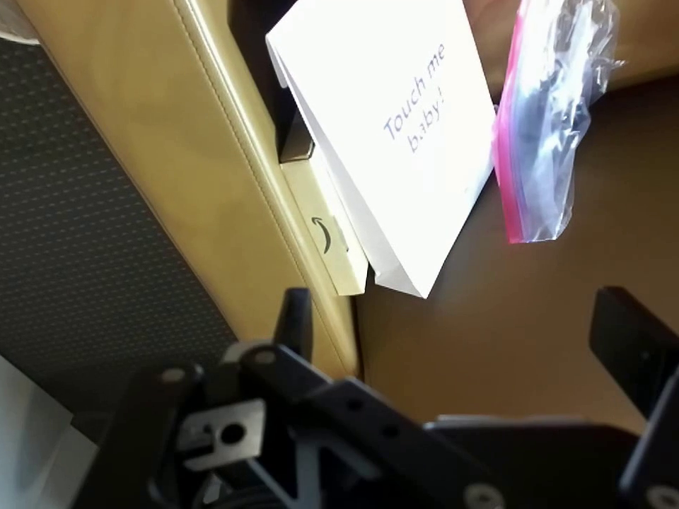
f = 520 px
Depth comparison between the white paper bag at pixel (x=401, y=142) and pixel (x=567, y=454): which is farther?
The white paper bag at pixel (x=401, y=142)
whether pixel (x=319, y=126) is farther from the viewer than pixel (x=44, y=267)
No
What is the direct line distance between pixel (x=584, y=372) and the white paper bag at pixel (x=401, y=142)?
26.8cm
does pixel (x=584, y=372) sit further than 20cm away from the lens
Yes
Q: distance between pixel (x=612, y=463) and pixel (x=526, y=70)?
47.5cm
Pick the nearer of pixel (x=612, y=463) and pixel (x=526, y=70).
Pixel (x=612, y=463)
